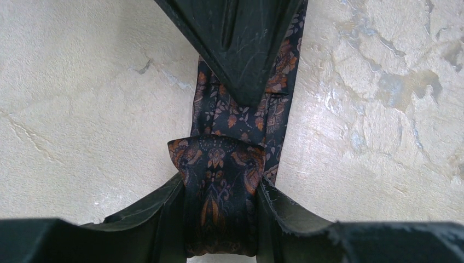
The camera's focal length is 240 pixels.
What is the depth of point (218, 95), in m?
0.149
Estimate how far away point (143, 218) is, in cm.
7.1
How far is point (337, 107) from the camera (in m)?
0.162
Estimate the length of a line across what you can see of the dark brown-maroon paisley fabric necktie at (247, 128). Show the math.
True size ~ 6.1 cm
Endpoints: (192, 116), (284, 136)
Size in the image = sqrt((284 - 192)**2 + (136 - 116)**2) = 94 px
